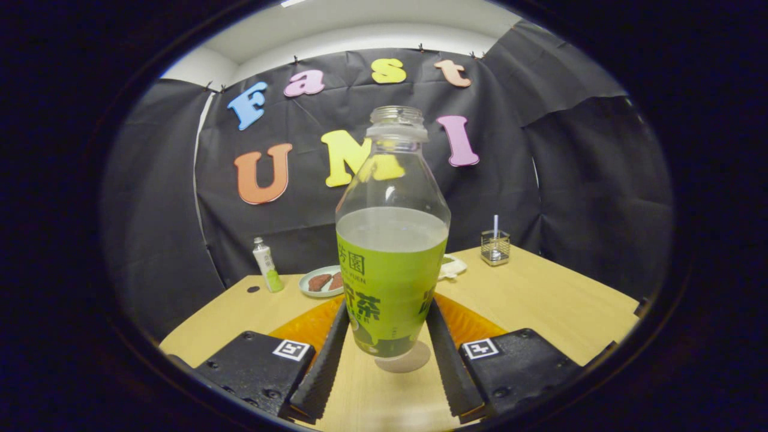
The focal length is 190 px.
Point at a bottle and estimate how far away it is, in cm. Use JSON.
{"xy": [393, 213], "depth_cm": 8.4}
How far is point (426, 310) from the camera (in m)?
0.111
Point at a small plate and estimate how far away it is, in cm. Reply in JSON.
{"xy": [329, 270], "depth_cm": 62.7}
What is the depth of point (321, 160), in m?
0.725
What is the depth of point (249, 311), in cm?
36.8
